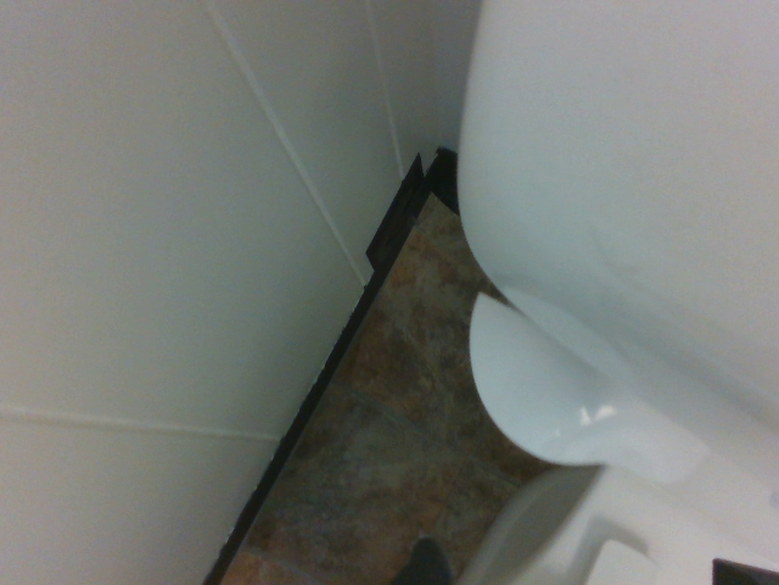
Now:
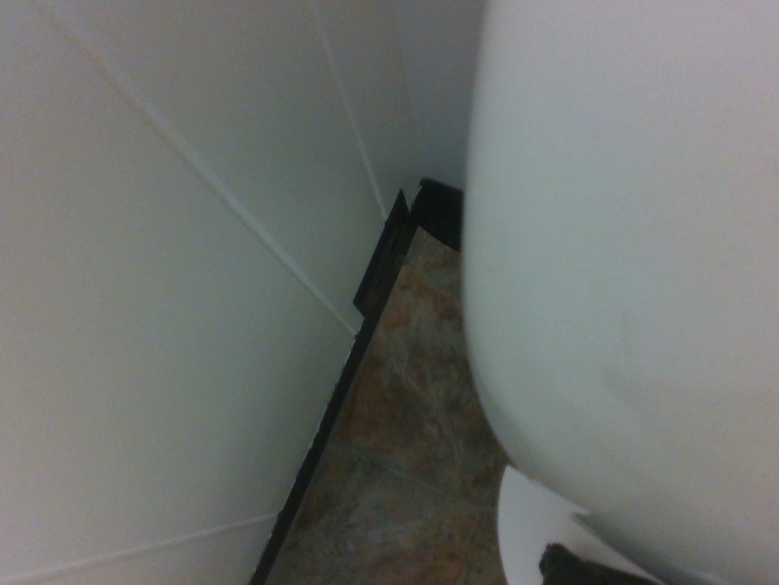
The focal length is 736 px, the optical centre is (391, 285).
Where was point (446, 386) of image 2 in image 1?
[442, 344]
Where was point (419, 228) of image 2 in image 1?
[431, 194]
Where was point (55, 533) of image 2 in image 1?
[113, 384]
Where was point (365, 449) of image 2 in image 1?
[363, 393]
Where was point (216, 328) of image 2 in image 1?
[252, 241]
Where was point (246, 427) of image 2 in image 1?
[264, 342]
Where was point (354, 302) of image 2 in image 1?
[367, 253]
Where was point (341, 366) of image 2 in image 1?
[349, 311]
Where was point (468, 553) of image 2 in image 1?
[448, 496]
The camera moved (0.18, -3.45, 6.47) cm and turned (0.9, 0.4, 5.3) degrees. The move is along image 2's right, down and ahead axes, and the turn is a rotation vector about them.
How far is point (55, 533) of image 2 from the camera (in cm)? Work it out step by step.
In image 1: (113, 384)
Lens distortion: small
Corrected for the turn = (113, 384) rotated by (-0.9, -0.4, -5.3) degrees = (117, 422)
Parallax in y = 422 - 533 = -111 px
Pixels from centre = 422 - 285 = 137 px
Depth = (focal length * move down - pixels from centre * move ahead) / parallax = (736 * (-3.45) - 137 * 6.47) / (-111) = (-2539.2 - 886.39) / (-111) = -3425.59 / (-111) = 30.9 cm
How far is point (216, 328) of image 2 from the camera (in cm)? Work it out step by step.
In image 1: (252, 241)
Lens distortion: small
Corrected for the turn = (252, 241) rotated by (-0.9, -0.4, -5.3) degrees = (244, 266)
Parallax in y = 266 - 328 = -62 px
Pixels from centre = 266 - 285 = -19 px
Depth = (focal length * move down - pixels from centre * move ahead) / parallax = (736 * (-3.45) - (-19) * 6.47) / (-62) = (-2539.2 - (-122.93)) / (-62) = -2416.27 / (-62) = 39.0 cm
